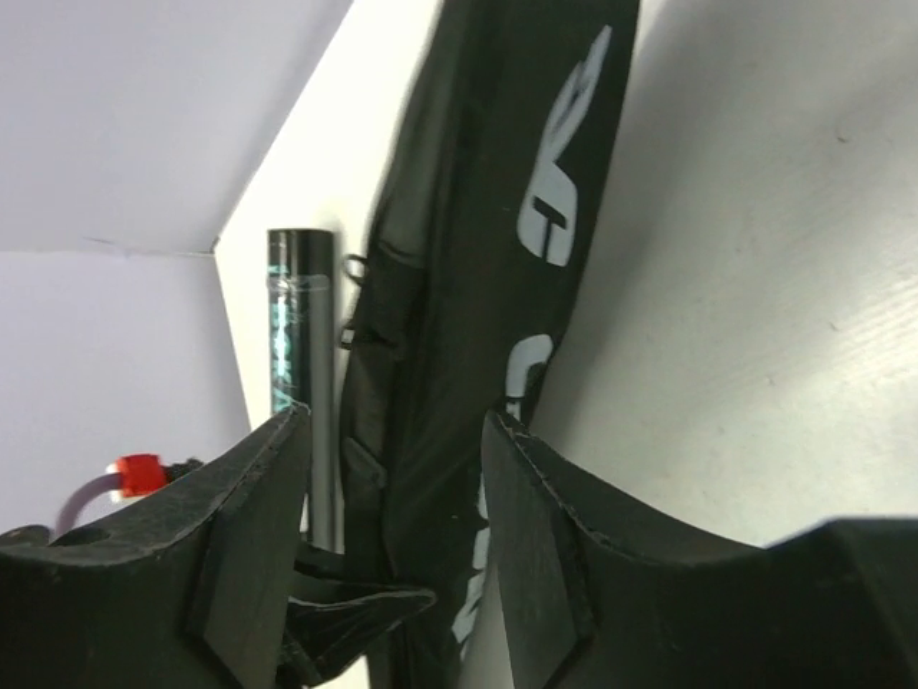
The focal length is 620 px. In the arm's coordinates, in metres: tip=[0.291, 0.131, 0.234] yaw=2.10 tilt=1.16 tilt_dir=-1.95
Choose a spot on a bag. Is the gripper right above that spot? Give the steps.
Bag: at (479, 240)
Going straight down, the gripper lands at: (815, 362)
Gap right in the picture ≈ -0.059 m
Gap up in the picture ≈ 0.052 m
Picture right, in the arm's axes = (cos(yaw), sin(yaw)) = (cos(2.10), sin(2.10)) = (-0.505, 0.863)
Picture up, in the arm's axes = (-sin(yaw), cos(yaw)) = (-0.863, -0.505)
Move = gap right × picture right + gap up × picture up = -0.059 × (-0.505, 0.863) + 0.052 × (-0.863, -0.505) = (-0.015, -0.077) m
Target = tip + move = (0.291, 0.131) + (-0.015, -0.077) = (0.276, 0.054) m
Length of the move = √((-0.015)² + (-0.077)²) = 0.078 m
Lined up (within 0.02 m)? 0.078 ≥ 0.02, so no
